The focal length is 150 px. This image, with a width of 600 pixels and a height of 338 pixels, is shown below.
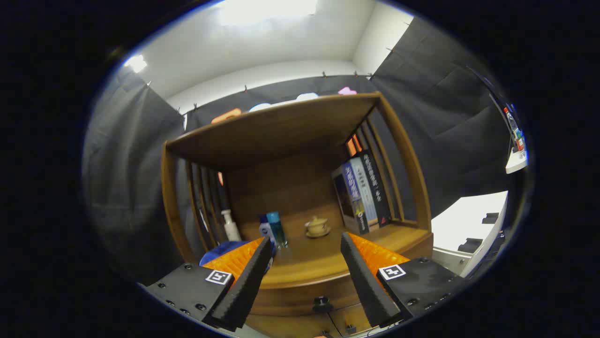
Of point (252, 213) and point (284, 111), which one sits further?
point (252, 213)

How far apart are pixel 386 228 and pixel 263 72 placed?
164.8 centimetres

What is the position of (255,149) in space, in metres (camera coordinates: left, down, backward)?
(0.155, -0.095, -0.462)

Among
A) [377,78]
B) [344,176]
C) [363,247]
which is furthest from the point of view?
[377,78]

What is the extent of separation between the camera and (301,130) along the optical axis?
42.2cm

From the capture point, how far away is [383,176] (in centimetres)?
40.1

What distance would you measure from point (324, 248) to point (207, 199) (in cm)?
39.4

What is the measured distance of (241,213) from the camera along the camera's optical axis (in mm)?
580

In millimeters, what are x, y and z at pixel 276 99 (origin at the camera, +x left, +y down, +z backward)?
(208, -647, -1001)

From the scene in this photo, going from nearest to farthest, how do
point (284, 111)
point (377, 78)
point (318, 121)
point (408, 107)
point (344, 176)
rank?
1. point (284, 111)
2. point (318, 121)
3. point (344, 176)
4. point (408, 107)
5. point (377, 78)

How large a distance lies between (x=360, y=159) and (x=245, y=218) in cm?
50.4

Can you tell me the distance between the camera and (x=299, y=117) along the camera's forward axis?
34.2cm

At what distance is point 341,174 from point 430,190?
2.809 ft

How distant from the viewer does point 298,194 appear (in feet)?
1.975

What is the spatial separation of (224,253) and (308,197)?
39.0 cm

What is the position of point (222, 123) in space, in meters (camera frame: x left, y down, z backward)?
(0.174, -0.127, -0.276)

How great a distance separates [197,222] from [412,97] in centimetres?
164.2

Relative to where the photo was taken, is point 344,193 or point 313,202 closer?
point 344,193

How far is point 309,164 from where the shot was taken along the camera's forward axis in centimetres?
62.5

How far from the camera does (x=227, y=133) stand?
317 millimetres

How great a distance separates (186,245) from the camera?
24.3 centimetres

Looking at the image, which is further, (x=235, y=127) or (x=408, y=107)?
(x=408, y=107)

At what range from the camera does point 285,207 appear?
0.592m
